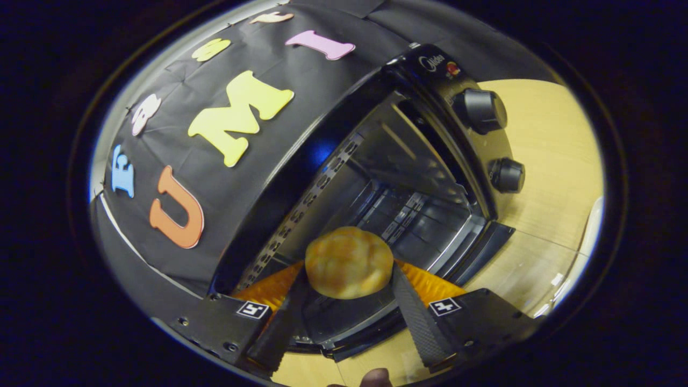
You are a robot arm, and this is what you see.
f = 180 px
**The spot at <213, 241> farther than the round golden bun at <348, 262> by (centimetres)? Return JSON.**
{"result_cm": 37.1}

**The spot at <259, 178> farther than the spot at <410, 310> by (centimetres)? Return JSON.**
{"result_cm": 44.8}

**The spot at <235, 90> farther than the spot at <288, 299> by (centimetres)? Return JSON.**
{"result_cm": 34.3}

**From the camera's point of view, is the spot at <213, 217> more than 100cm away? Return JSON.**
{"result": false}

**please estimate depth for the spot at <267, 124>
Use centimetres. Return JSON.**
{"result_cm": 49.4}

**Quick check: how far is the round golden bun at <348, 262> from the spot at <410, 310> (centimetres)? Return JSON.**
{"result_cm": 5.6}

